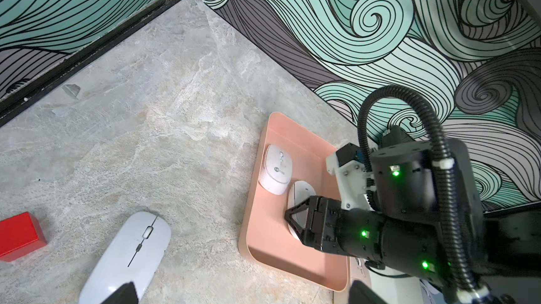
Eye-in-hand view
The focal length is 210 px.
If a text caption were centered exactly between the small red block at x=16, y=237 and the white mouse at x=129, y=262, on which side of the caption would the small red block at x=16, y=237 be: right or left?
left
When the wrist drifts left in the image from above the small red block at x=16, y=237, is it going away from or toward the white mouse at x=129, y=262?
away from
